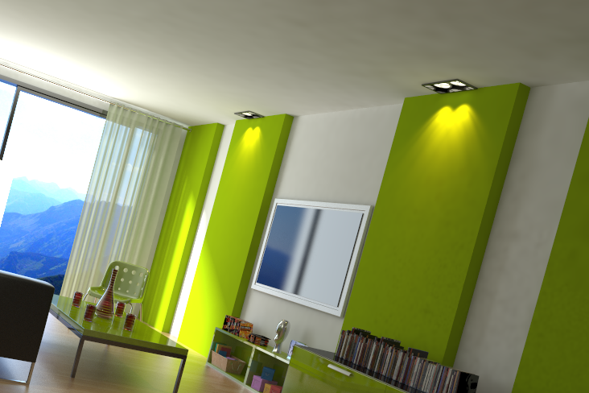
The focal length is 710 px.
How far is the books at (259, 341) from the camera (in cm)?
657.3
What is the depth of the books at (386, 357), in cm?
480.6
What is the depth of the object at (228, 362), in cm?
696.9
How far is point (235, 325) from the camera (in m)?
6.87
